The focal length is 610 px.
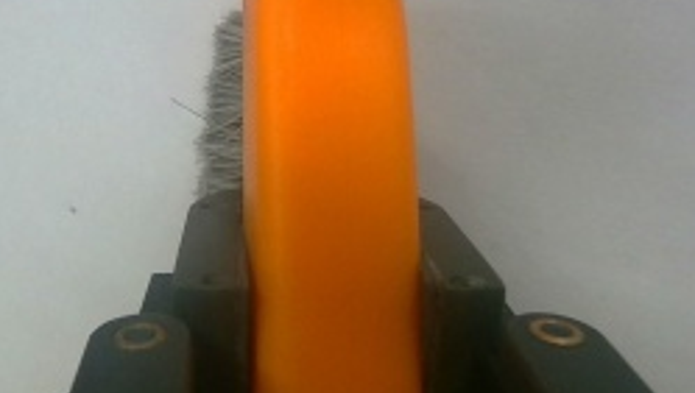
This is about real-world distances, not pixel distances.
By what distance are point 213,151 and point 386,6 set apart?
7.5cm

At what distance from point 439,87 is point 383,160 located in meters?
0.059

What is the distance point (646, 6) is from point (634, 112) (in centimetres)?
2.0

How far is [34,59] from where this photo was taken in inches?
6.60

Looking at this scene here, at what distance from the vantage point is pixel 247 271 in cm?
7.8

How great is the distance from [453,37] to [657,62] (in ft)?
0.123

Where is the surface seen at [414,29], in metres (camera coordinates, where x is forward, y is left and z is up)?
(0.136, -0.014, 0.035)

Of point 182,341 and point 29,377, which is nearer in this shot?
point 182,341

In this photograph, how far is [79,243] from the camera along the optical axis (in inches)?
5.97

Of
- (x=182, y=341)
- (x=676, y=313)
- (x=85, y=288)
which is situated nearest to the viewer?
(x=182, y=341)

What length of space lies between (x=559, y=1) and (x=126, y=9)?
0.106 meters

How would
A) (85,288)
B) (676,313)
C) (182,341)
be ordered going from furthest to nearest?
(85,288) → (676,313) → (182,341)

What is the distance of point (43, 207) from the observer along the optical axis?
157 millimetres

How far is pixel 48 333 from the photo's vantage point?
14.9 centimetres

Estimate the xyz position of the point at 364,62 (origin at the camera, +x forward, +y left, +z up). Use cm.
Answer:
(7.8, -0.2, 1.7)

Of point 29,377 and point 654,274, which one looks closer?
point 654,274

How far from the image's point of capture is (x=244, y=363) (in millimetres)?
74

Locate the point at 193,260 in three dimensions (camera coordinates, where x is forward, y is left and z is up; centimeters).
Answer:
(8.0, 2.1, -0.9)

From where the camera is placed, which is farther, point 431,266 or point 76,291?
point 76,291

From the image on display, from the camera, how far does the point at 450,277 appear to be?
77mm

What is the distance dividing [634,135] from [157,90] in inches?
4.22

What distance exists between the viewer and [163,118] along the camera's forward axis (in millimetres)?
151

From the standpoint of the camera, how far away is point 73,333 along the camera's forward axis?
147 millimetres
